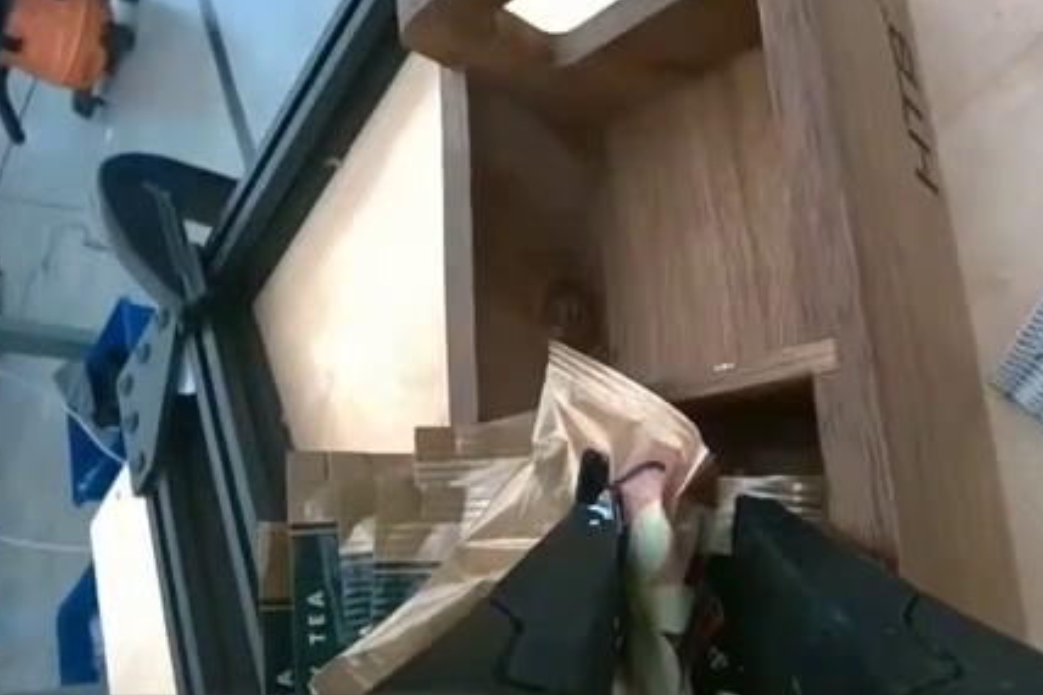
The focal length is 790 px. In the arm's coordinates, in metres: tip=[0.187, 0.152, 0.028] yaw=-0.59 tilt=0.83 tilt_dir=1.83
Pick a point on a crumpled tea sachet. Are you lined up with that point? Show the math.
Crumpled tea sachet: at (632, 452)
Spot straight below the gripper: (787, 517)
Error right in the picture ≈ 0.002 m
Error up in the picture ≈ 0.008 m
Picture right, in the arm's axes = (cos(yaw), sin(yaw)) = (cos(-0.59), sin(-0.59)) = (0.831, -0.556)
Picture up, in the arm's axes = (-sin(yaw), cos(yaw)) = (0.556, 0.831)
Move = error right * picture right + error up * picture up = 0.002 * (0.831, -0.556) + 0.008 * (0.556, 0.831) = (0.006, 0.006) m
Goal = tip + move = (0.187, 0.152) + (0.006, 0.006) = (0.193, 0.158) m
Length of the move = sqrt(0.006^2 + 0.006^2) = 0.008 m
Lined up (within 0.02 m)? 0.008 < 0.02, so yes
